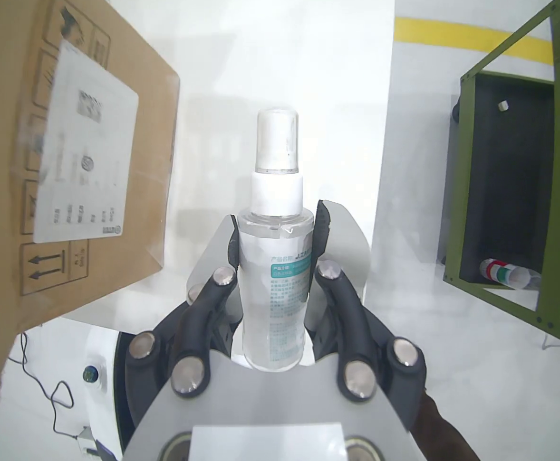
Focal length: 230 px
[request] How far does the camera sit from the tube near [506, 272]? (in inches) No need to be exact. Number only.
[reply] 24
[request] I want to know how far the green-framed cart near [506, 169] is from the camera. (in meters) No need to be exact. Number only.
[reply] 0.68
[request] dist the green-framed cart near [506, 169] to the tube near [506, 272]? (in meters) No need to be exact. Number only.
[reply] 0.34
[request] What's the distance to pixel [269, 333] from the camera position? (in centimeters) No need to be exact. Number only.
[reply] 12
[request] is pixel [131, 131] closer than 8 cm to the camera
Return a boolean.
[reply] false
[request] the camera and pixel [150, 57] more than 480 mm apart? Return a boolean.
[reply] false
